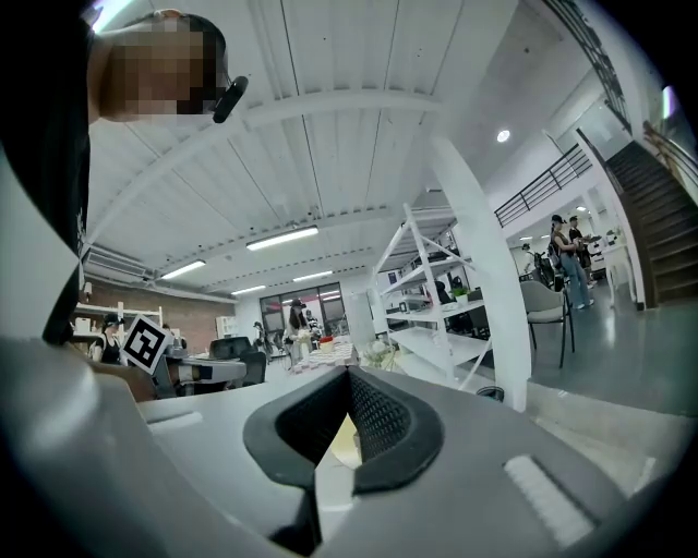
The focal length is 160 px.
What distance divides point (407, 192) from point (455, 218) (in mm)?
1040

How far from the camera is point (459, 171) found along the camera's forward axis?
1143 millimetres

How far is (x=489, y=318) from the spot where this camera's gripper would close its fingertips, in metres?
1.538

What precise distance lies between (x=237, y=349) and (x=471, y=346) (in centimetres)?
204.3

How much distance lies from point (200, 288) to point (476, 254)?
664.1 centimetres

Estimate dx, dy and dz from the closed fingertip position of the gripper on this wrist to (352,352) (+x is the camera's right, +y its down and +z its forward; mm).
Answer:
(60, 771, 1777)

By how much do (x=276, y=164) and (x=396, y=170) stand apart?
60.65 inches

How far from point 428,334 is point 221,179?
3.379 m

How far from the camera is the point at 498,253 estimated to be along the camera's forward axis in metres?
1.006

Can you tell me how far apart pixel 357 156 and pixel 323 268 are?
333.7cm

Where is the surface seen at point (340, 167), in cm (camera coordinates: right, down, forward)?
(-9.2, -143.0, 177.8)

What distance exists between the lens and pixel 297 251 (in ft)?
12.614

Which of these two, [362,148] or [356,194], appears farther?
[356,194]

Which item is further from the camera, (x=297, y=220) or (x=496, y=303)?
(x=297, y=220)

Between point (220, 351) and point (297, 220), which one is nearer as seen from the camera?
point (220, 351)

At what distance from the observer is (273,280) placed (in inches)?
181.52

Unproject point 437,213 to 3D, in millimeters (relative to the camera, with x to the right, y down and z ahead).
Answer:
(823, -650, 1341)

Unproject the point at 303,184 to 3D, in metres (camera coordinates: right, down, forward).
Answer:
(-0.581, -1.292, 1.925)

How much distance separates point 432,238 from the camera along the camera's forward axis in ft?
6.180

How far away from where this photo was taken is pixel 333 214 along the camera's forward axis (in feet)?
8.952

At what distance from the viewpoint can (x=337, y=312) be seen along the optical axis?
4.989m

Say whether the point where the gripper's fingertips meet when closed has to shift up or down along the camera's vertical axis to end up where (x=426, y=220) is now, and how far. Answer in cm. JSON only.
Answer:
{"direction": "up", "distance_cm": 63.2}

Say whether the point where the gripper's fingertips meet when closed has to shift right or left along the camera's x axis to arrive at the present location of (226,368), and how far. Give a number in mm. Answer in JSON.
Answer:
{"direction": "left", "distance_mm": 176}

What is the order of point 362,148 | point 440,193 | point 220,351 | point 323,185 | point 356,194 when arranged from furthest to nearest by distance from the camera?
point 440,193
point 356,194
point 323,185
point 362,148
point 220,351

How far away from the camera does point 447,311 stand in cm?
121.0

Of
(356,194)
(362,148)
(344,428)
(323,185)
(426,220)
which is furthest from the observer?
(356,194)

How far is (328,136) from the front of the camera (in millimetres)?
1339
